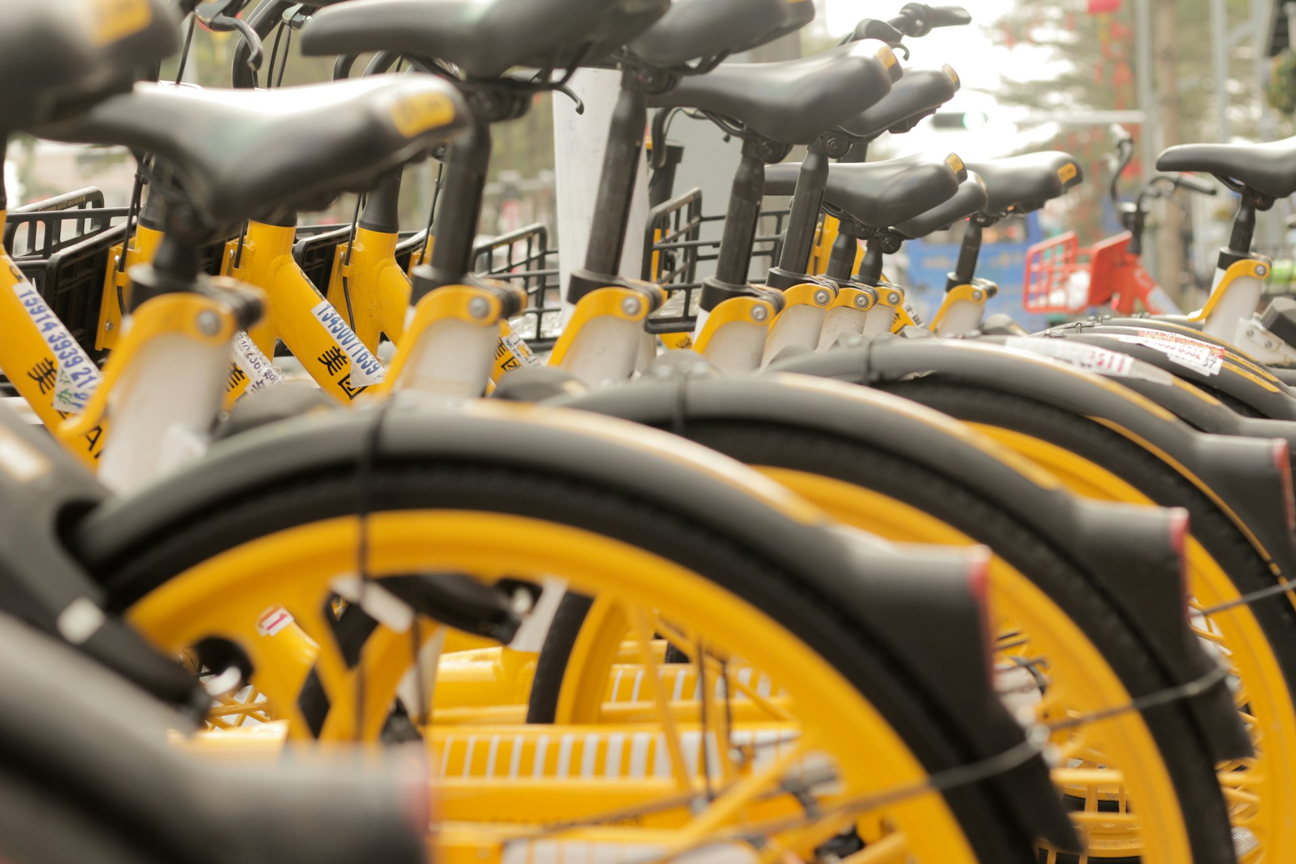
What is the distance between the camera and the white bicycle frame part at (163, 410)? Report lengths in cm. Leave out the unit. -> 162.1
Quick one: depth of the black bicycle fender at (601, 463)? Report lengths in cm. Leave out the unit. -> 138.4
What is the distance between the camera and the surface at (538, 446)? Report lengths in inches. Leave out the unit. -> 54.8
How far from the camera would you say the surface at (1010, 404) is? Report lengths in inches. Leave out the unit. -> 71.8
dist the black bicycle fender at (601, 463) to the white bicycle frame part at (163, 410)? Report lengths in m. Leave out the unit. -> 0.400
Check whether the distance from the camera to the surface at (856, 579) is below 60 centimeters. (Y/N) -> N
